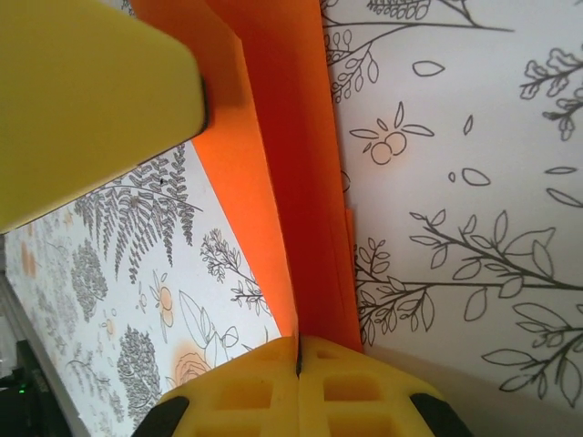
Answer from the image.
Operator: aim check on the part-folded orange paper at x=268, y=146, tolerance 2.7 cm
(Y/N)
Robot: N
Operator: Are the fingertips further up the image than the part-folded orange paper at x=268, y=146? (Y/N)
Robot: N
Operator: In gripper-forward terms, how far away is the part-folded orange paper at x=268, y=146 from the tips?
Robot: 0.7 in
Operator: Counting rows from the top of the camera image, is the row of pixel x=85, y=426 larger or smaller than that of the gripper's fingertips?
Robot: larger
